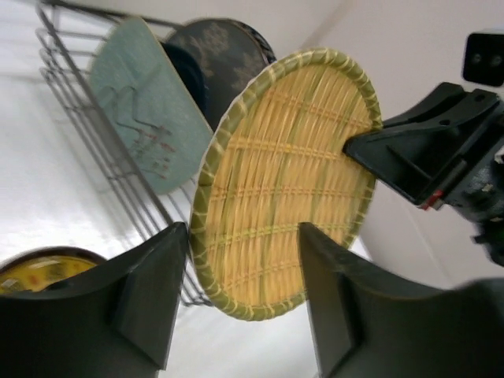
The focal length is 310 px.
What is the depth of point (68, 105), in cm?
42.3
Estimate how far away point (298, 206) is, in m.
0.217
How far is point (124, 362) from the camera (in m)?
0.078
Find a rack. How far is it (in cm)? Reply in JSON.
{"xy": [114, 163], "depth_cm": 43.3}
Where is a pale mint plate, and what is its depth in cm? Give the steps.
Position in the image: (140, 92)
Edges: (108, 38), (192, 176)
Apparent span = √((192 - 108)² + (176 - 38)²) = 162 px
Real span ≈ 21.2 cm
Distance = focal length · real span / apparent span = 310 · 21.2 / 162 = 40.6 cm
